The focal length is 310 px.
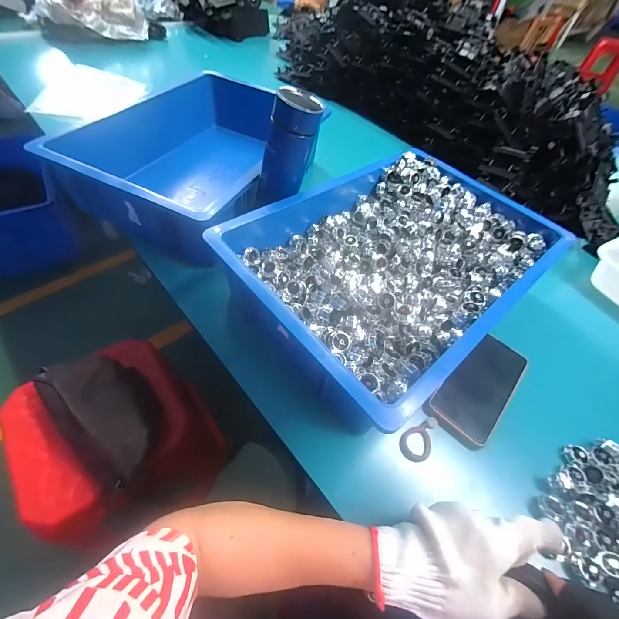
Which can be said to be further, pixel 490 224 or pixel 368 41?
pixel 368 41

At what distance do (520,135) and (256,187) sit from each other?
631 mm

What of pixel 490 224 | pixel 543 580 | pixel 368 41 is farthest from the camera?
pixel 368 41

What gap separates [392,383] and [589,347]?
22.98 inches

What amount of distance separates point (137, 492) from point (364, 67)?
116.8 centimetres

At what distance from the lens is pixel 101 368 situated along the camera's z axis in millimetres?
602

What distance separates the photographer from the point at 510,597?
25.1 cm

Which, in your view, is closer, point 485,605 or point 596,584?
point 485,605

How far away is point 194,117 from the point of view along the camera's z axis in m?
0.77

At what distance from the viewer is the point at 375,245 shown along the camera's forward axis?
0.50 m

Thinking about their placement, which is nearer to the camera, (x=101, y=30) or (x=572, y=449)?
(x=572, y=449)

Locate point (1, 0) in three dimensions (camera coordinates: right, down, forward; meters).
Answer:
(-1.166, -1.171, 1.189)

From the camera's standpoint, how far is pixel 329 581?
26.3 centimetres

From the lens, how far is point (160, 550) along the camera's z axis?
0.25 metres

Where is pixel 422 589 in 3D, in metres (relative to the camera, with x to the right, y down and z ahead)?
(0.089, 0.220, 0.247)

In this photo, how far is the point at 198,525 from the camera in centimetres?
27.6

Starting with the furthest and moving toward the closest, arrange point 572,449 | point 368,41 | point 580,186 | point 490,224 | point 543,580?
point 368,41 > point 580,186 > point 490,224 > point 572,449 > point 543,580

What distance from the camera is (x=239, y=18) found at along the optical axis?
1.28 m

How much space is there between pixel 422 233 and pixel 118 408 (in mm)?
590

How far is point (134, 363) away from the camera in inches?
25.96

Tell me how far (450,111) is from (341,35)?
43.6 centimetres

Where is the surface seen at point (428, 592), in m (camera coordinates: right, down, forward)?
(0.093, 0.221, 0.245)

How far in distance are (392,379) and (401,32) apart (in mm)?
985
